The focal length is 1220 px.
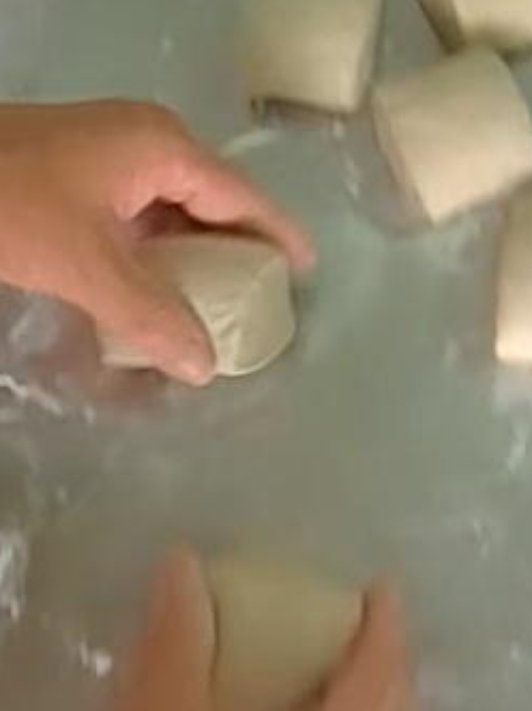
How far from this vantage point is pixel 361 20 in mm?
496

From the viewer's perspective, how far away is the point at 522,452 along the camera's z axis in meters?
0.488

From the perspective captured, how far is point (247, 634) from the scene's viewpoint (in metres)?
0.390

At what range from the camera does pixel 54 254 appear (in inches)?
15.88

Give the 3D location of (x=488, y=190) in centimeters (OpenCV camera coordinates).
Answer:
(9.2, -6.8, 49.2)

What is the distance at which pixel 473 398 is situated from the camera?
0.495m

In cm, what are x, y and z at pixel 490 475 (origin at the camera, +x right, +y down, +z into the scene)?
(9.1, 4.9, 49.0)

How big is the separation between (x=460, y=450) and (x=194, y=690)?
6.59 inches

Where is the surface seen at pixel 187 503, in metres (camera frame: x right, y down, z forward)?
(-0.030, 0.059, 0.500)

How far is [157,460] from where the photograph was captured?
50.5 centimetres

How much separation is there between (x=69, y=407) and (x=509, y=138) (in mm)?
210

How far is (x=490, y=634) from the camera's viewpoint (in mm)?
472

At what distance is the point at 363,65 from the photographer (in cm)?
50.5

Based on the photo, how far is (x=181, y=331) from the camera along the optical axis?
0.419 m

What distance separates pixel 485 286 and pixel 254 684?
199mm

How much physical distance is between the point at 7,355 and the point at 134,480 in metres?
0.074

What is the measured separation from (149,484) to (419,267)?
142 millimetres

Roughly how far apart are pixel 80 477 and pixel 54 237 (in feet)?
0.445
